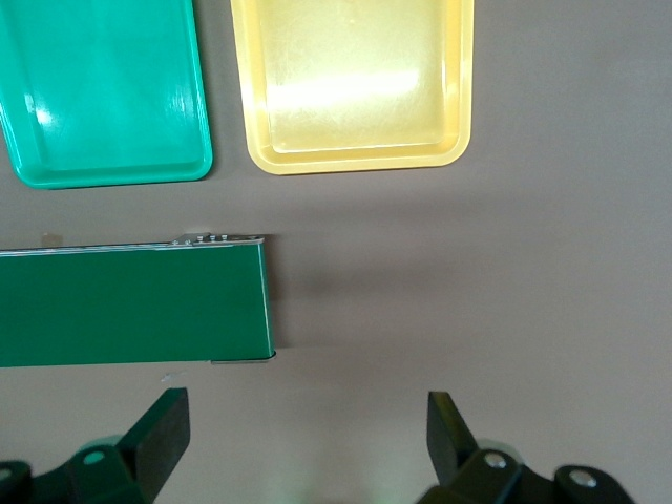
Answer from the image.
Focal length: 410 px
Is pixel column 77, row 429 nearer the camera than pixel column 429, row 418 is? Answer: nope
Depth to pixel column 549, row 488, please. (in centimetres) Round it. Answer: Roughly 10 cm.
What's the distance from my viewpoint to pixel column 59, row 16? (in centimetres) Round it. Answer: It's roughly 48 cm from the lens.
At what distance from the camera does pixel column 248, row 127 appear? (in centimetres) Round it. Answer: 48 cm.
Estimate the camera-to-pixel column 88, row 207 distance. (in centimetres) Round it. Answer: It's 54 cm away.
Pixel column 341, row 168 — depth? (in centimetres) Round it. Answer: It's 50 cm away.
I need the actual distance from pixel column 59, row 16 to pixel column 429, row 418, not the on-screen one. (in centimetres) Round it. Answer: Around 60 cm, point to point.
